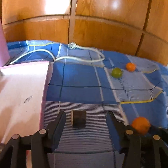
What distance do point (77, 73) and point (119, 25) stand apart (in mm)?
345

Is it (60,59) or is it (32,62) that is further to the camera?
(60,59)

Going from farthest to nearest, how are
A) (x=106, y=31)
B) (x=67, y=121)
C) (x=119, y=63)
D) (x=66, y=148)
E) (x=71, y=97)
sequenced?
(x=106, y=31) > (x=119, y=63) > (x=71, y=97) > (x=67, y=121) > (x=66, y=148)

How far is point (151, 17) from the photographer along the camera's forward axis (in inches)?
13.19

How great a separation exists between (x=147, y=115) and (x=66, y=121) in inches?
7.39

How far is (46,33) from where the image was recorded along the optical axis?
38.1 cm

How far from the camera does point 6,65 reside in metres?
0.266

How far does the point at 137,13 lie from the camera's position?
33.3 cm

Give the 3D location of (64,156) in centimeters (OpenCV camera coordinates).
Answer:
(-3.0, 10.7, 11.0)

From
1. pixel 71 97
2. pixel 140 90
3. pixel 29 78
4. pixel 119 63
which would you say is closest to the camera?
pixel 71 97

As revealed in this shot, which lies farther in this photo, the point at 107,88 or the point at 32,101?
the point at 107,88

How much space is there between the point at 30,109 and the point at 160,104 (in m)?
0.321

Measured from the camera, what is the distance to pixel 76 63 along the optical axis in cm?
30.3

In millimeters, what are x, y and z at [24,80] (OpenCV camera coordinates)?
(-157, -10, 220)

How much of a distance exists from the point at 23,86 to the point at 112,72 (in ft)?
0.845

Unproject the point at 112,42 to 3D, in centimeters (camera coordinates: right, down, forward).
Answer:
(14.7, -21.5, 44.5)

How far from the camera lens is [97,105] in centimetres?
20.0

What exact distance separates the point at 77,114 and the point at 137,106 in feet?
0.519

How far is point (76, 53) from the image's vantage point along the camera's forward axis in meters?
0.368

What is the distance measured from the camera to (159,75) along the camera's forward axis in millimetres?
306

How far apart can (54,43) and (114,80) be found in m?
0.302

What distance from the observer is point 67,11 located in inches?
12.82
